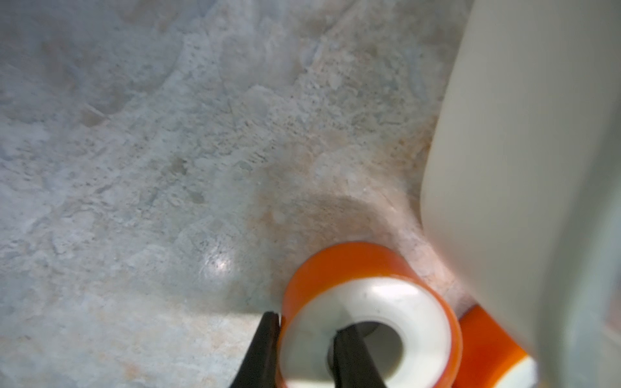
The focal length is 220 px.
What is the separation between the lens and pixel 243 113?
0.084 meters

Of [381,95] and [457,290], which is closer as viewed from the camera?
[381,95]

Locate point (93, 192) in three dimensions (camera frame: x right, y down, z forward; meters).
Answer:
(-0.087, -0.002, 0.089)

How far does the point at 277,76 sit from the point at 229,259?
75 mm

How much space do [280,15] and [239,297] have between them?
111 mm

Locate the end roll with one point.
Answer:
[366,322]

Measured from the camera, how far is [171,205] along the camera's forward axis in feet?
0.299

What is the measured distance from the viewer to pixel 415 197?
0.309 feet

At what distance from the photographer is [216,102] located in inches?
3.25

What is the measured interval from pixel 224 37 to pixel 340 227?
8.2 cm

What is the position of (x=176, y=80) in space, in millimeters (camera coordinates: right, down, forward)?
(-48, -40, 80)

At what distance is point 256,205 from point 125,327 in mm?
87

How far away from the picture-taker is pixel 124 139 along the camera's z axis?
8.4cm

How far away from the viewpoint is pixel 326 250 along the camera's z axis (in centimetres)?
9.7

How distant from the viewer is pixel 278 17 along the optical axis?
0.077m

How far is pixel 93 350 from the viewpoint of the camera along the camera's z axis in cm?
10.7
